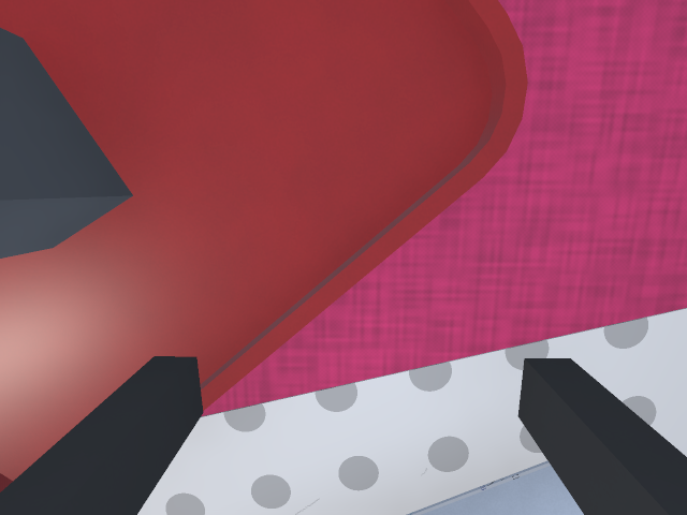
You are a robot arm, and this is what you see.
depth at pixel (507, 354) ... 13.3 centimetres
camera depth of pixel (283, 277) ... 12.4 centimetres
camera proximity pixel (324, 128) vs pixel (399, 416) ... Pixel (324, 128)
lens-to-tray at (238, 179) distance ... 11.8 centimetres
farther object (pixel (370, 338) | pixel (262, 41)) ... Pixel (370, 338)
